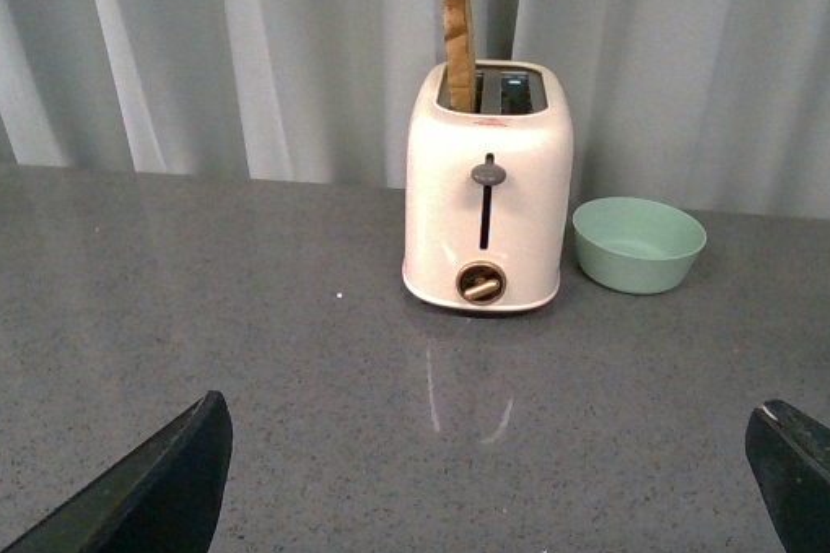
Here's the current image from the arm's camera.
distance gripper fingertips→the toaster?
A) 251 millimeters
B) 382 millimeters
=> B)
